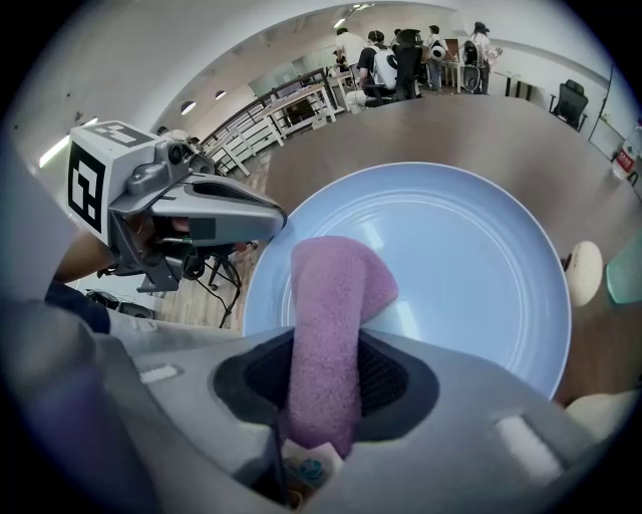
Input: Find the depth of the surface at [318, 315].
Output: about 0.083 m
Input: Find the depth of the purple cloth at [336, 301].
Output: about 0.088 m
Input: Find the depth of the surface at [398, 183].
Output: about 0.133 m
